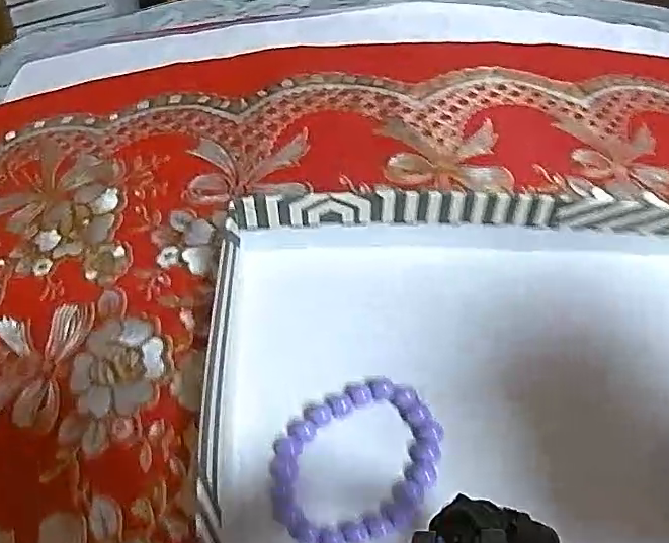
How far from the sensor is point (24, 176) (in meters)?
0.348

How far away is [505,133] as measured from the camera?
1.162 ft

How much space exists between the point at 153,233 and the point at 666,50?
1.334 feet

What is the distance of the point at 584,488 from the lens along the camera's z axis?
0.726 ft

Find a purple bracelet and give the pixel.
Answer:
(357, 463)

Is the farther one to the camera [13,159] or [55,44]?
[55,44]

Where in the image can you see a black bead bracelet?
(530, 535)

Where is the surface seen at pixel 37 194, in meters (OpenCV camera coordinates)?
(-0.176, -0.051, 0.337)

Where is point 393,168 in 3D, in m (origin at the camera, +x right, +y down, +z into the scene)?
(0.030, -0.056, 0.335)

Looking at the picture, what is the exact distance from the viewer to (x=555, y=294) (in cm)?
27.8

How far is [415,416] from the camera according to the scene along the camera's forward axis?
24.0 centimetres

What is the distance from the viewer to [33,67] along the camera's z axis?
427mm

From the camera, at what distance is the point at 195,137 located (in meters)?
0.357

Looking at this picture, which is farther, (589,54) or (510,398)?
(589,54)

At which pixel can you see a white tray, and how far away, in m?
[522, 337], 0.265 m

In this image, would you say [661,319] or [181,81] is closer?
[661,319]

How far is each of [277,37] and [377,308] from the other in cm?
24.2

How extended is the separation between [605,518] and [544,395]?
0.192 feet

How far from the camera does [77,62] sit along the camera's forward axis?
16.65 inches

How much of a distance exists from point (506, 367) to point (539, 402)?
0.021 metres

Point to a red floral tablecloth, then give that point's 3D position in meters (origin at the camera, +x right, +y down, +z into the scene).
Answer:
(56, 359), at (-0.132, 0.035, 0.271)
